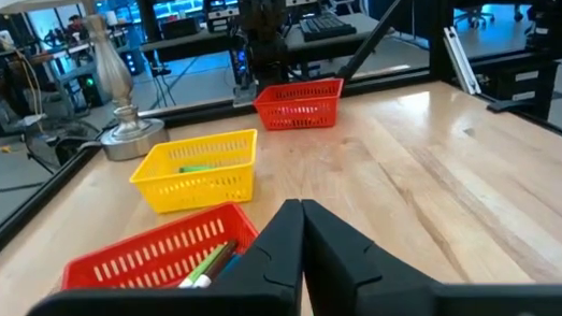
> Which is at a greater distance from the camera, the spot at pixel [13, 146] or the spot at pixel [344, 51]?
The spot at pixel [13, 146].
> I need the actual distance from the spot at pixel [286, 227] to the spot at pixel [191, 175], not the on-screen one. Give it in centimetres. Round it.
34 centimeters.
> The spot at pixel [157, 187] — depth in centimetres? Round it.
42 centimeters.
> Please identify which of the spot at pixel [191, 175] and the spot at pixel [286, 227] is nearest the camera.
The spot at pixel [286, 227].
> From the camera, how far is the spot at pixel [241, 267] in centimetres? Round it.
6 centimeters.
> The spot at pixel [157, 187] to the spot at pixel [13, 146], how far in centimetres? Round it.
415 centimeters.
> How far apart, point to point, are the spot at pixel [241, 267] and the spot at pixel [262, 86] in centimetres? Round it.
70 centimeters.
